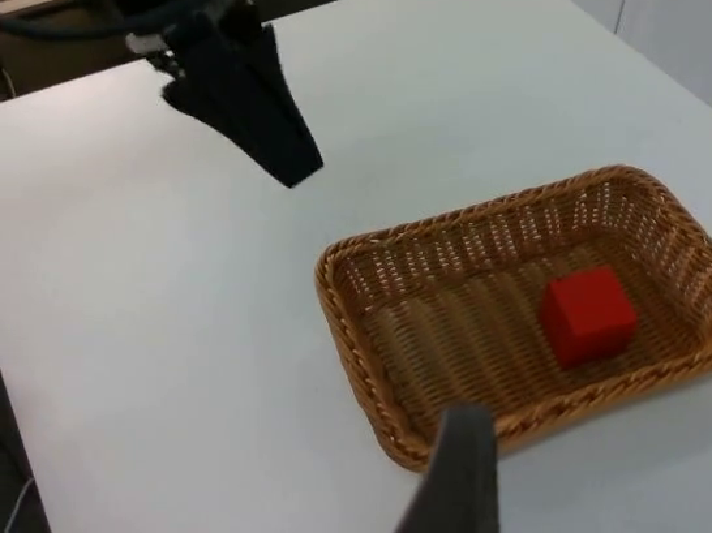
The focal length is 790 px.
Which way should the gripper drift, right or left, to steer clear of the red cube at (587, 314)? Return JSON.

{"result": "left"}

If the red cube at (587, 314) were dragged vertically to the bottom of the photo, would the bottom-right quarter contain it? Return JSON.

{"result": "yes"}

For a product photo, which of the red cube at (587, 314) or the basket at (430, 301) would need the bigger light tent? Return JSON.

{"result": "the basket"}

